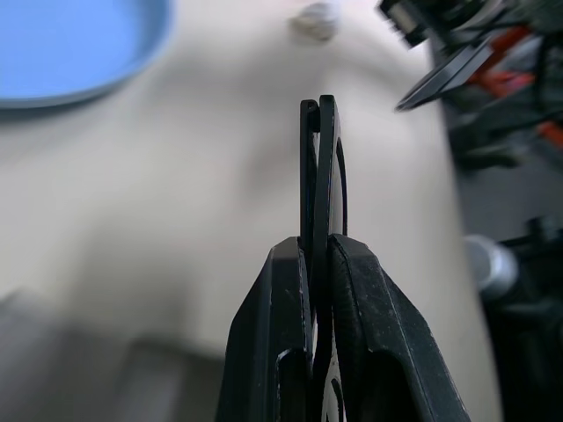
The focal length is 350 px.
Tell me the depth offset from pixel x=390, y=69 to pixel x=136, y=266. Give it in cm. Approximately -16.1 centimeters.
